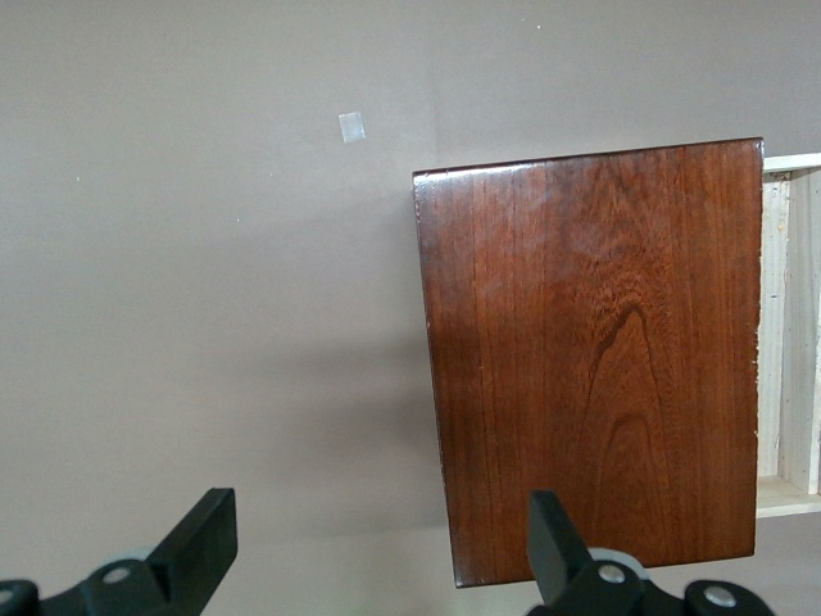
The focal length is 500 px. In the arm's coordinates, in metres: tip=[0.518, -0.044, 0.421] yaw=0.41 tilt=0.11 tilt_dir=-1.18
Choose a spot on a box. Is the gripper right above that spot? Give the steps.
Box: pixel (597, 353)
Going straight down, the gripper lands at: (406, 293)
Error right in the image ≈ 0.151 m
Error up in the image ≈ -0.017 m
Image right, in the arm's axes = (cos(yaw), sin(yaw)) = (cos(0.41), sin(0.41)) = (0.917, 0.399)
Image up, in the arm's axes = (-sin(yaw), cos(yaw)) = (-0.399, 0.917)
Move = error right × image right + error up × image up = 0.151 × (0.917, 0.399) + (-0.017) × (-0.399, 0.917) = (0.145, 0.045) m
New position = tip + move = (0.518, -0.044) + (0.145, 0.045) = (0.663, 0.001) m
Distance to move = √(0.145² + 0.045²) = 0.152 m
Lined up (within 0.02 m)? 0.152 ≥ 0.02, so no
